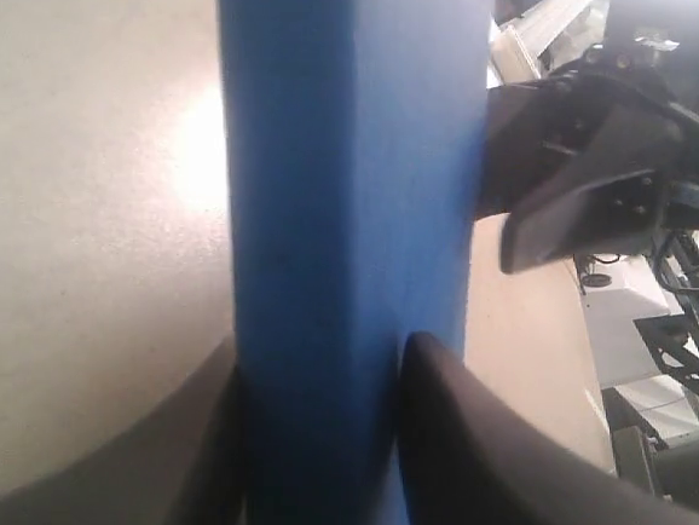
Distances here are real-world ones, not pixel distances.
1. Please compute the straight-line distance between pixel (96, 116) and pixel (380, 437).
13 cm
2. Which lies at a shorter distance from the camera: pixel (78, 188) or pixel (275, 144)?
pixel (275, 144)
3. Of the two, pixel (311, 119) and pixel (380, 437), which one is farther back?
pixel (380, 437)
4. 4 cm — is pixel (359, 107) closer than that to the camera? Reply YES or NO.
NO
5. How far is pixel (96, 116) from me, looking through this camera?
17 cm
6. Please determine how far apart pixel (375, 229) and pixel (359, 107) are.
2 cm
7. Say how far pixel (275, 144) is from pixel (78, 188).
10 cm
